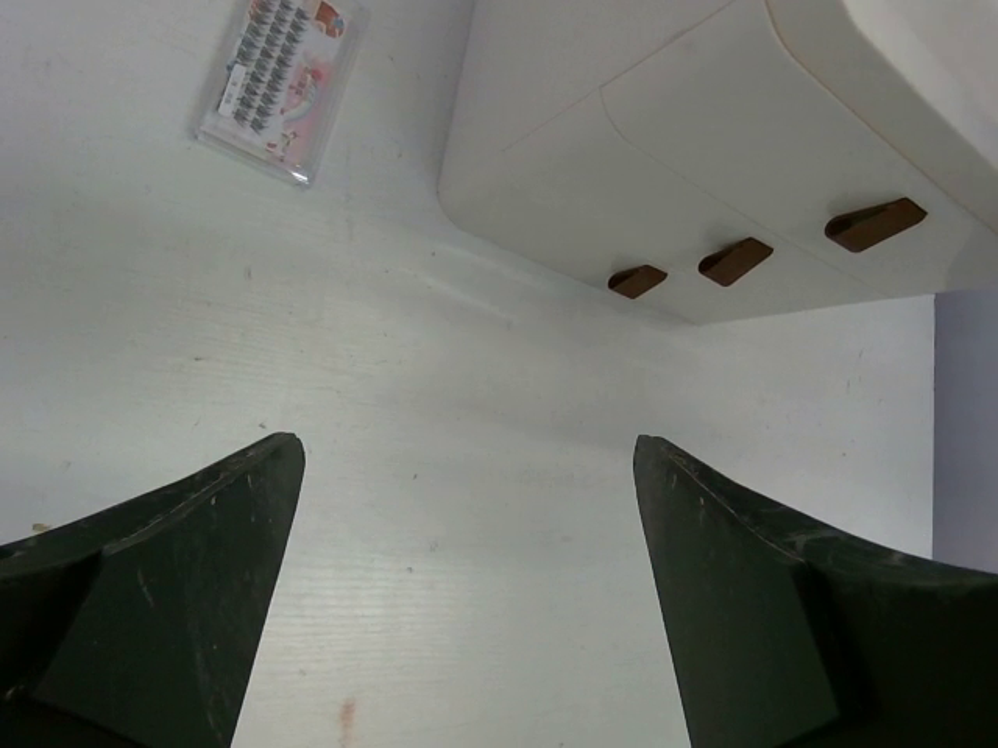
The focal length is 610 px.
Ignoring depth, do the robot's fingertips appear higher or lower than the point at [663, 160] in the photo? lower
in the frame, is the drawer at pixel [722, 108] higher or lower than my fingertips higher
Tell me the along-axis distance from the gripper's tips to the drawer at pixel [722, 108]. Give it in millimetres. 143
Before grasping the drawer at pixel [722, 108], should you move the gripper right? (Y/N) Y
